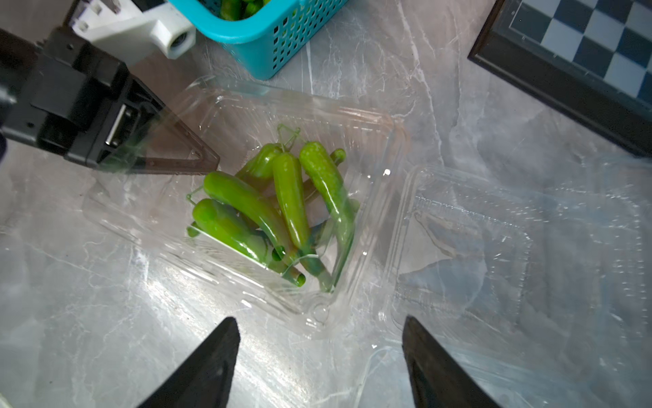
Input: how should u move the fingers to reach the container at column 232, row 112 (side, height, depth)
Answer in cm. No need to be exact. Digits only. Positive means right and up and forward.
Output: (-10, 5, 20)
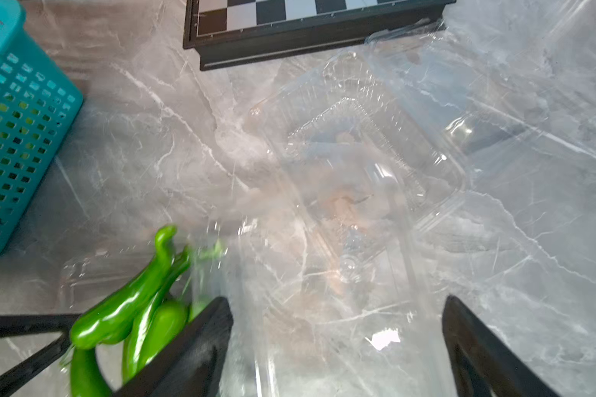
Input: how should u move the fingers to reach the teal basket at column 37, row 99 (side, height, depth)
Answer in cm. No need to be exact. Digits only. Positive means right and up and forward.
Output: (-32, 2, 21)
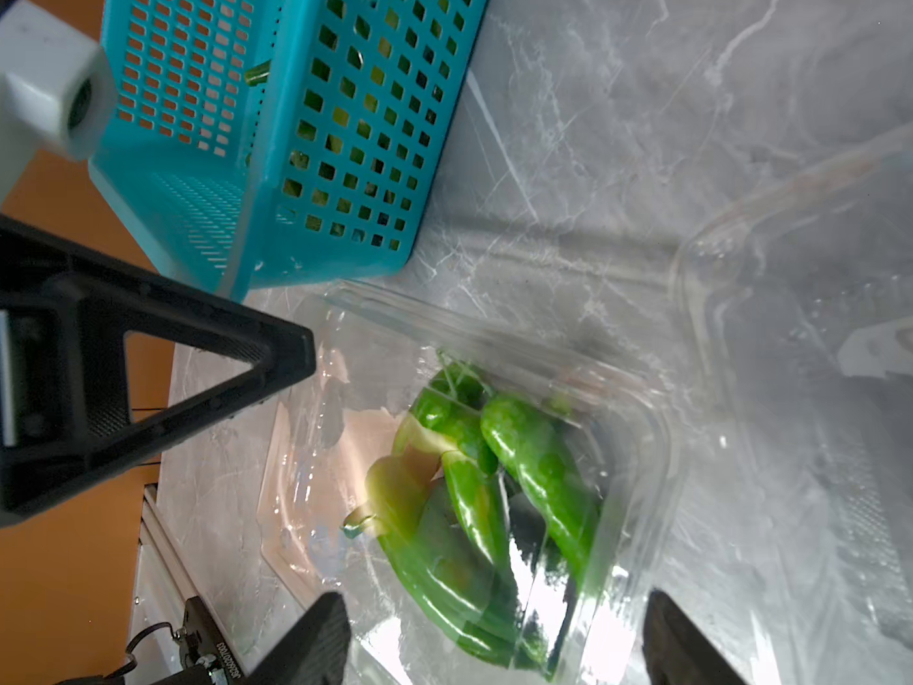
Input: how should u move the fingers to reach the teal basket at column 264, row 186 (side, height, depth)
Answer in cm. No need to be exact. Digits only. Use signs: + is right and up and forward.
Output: (-9, 7, 11)
